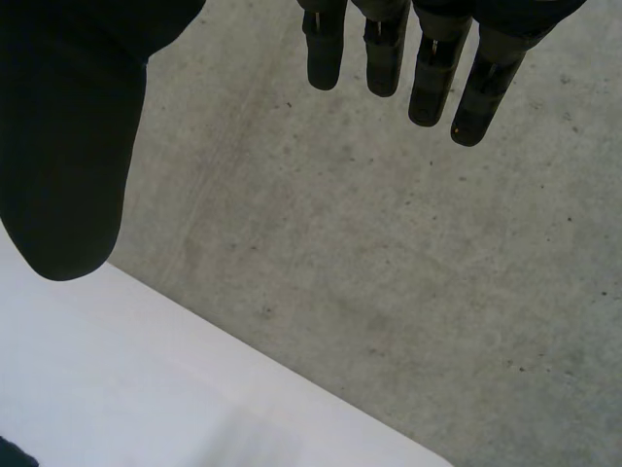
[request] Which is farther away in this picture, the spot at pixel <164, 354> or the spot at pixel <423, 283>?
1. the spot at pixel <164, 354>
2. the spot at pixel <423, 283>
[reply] 2
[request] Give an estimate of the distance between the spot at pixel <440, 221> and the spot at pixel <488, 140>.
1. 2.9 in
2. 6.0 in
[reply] 2
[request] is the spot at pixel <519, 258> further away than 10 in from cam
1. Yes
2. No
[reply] 1
